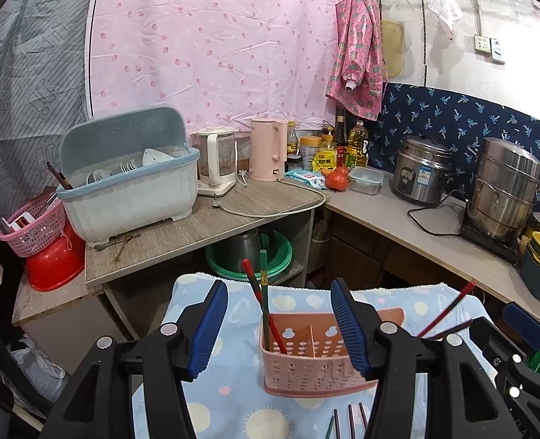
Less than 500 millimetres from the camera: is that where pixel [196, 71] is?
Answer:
No
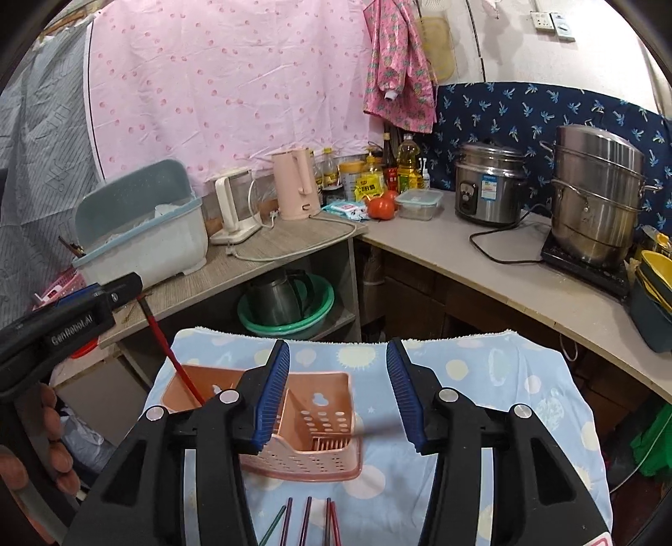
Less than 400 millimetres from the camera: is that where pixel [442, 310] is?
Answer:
No
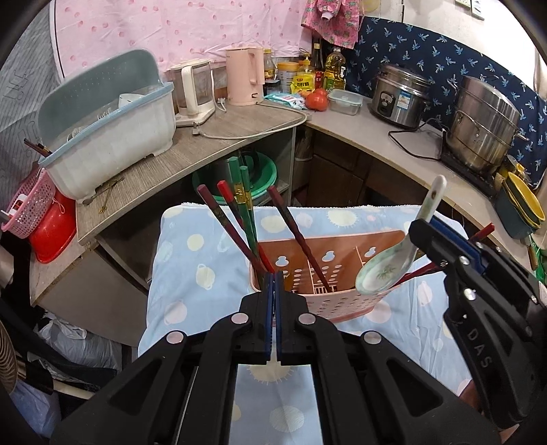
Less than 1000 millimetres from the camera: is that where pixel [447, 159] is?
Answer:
Yes
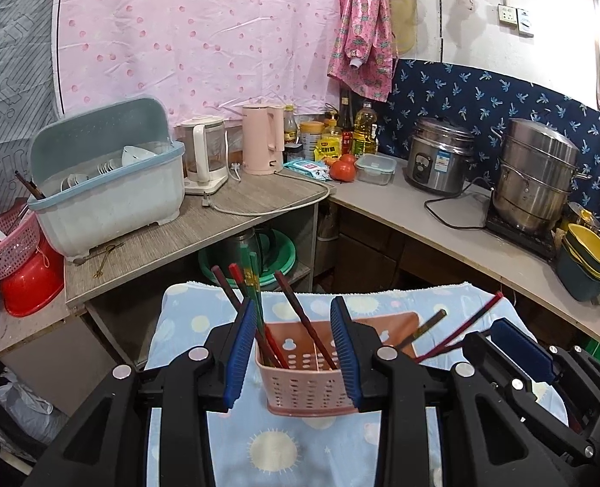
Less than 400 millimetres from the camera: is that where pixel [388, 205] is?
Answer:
No
